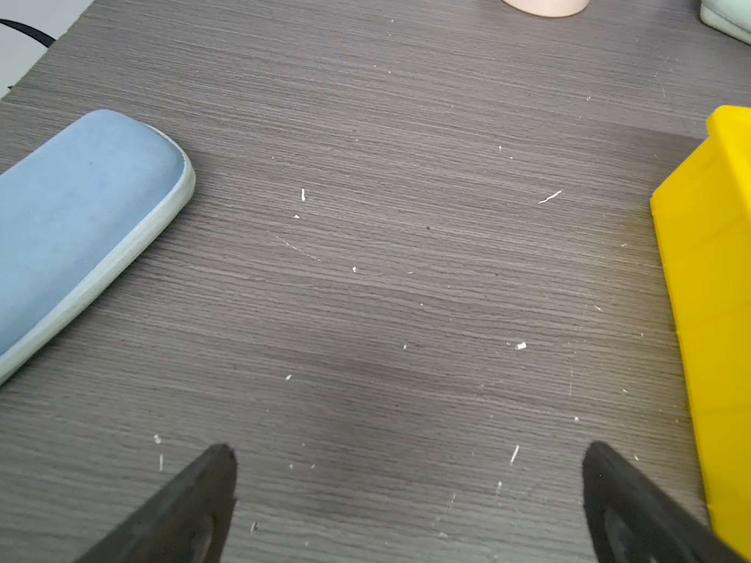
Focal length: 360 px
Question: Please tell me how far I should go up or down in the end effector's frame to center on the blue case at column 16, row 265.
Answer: Looks like 0.004 metres up.

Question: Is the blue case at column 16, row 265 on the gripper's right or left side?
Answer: Left, judging by the image.

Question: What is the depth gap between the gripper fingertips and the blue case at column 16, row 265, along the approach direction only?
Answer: 0.107 metres ahead.

